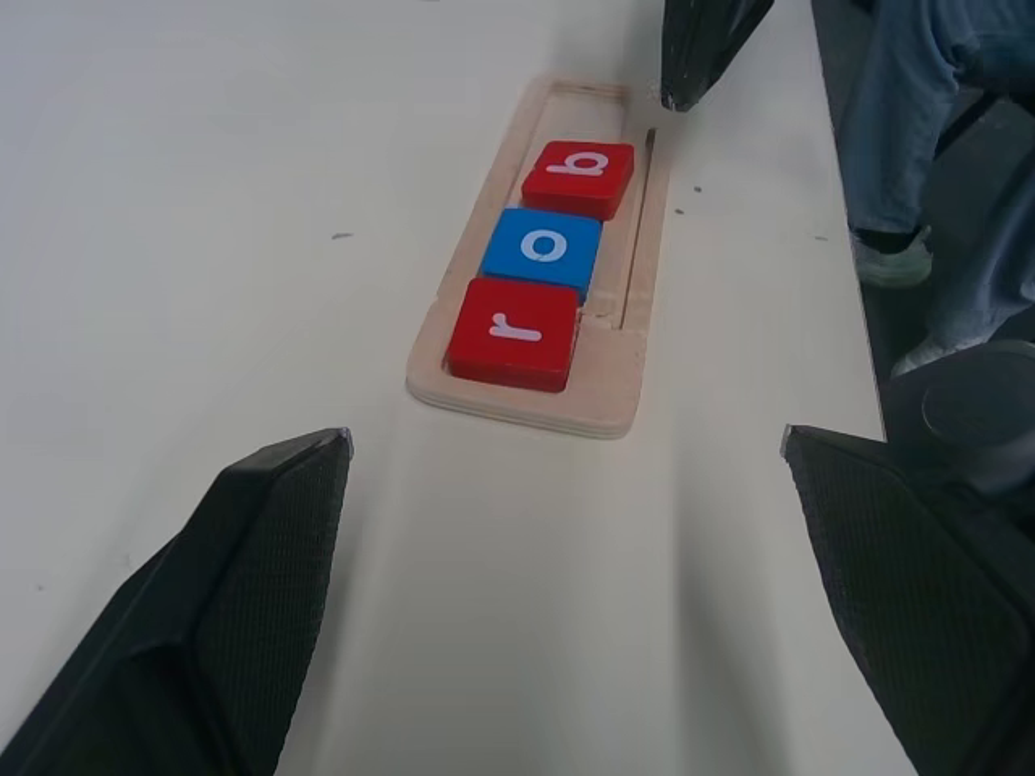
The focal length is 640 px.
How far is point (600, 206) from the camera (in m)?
0.209
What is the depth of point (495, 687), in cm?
13.1
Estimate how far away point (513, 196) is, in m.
0.225
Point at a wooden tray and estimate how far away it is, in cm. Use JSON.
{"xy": [558, 109], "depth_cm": 26.3}
